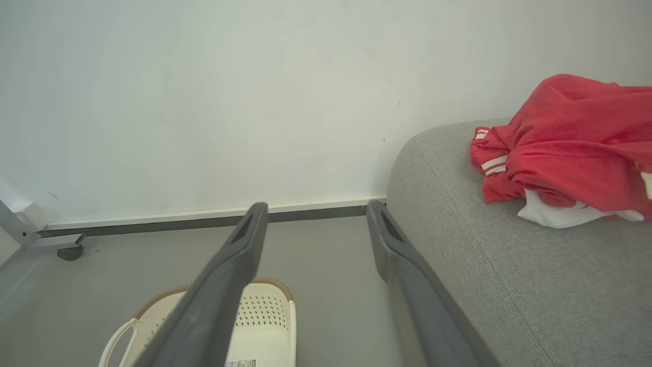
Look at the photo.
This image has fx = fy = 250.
Please identify which of the spot at (589, 157) and the spot at (336, 29) is nearest the camera.

The spot at (589, 157) is in front.

Do you think the spot at (392, 348) or the spot at (254, 241) is closer to the camera?

The spot at (254, 241) is closest.

Kindly provide the distance between the spot at (254, 241) and the spot at (336, 29). Answer in m.

I'd say 0.550 m.

In this image, which is closer: the spot at (307, 144) or the spot at (437, 137)?

The spot at (437, 137) is in front.

